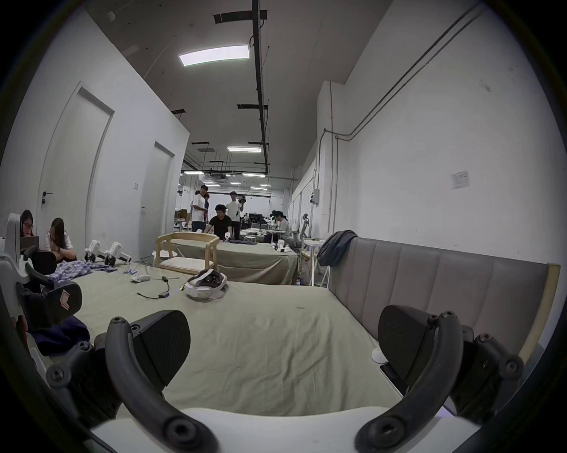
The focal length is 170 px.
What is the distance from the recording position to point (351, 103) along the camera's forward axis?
3396mm

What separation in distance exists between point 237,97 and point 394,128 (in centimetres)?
508.0

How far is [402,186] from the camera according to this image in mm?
1939

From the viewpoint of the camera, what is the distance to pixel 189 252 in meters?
2.014

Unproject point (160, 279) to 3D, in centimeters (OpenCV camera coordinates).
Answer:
(-78.6, 33.2, 85.5)

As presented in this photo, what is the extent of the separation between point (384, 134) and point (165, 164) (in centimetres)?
442.6

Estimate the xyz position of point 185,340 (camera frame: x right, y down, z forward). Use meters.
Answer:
(-0.062, 0.072, 0.079)

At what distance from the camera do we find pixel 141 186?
227.3 centimetres

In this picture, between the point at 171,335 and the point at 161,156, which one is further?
the point at 161,156

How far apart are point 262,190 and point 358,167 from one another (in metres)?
5.004

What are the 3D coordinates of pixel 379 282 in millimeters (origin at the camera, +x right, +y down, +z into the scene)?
(362, 210, 548)

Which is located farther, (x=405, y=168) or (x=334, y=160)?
(x=334, y=160)

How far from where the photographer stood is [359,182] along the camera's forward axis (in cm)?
327.4

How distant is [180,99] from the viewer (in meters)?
4.125

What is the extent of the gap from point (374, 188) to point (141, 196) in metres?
4.258

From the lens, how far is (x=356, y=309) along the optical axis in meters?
0.675

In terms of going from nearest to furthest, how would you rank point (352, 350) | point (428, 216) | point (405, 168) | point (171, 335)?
1. point (171, 335)
2. point (352, 350)
3. point (428, 216)
4. point (405, 168)

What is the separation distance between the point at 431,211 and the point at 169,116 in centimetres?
477.2

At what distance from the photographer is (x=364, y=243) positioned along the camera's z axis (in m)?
0.704

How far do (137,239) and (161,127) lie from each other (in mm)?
2244

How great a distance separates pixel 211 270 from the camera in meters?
0.920

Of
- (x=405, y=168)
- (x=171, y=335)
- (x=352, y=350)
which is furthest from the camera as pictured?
(x=405, y=168)

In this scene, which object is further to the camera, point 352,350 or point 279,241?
point 279,241
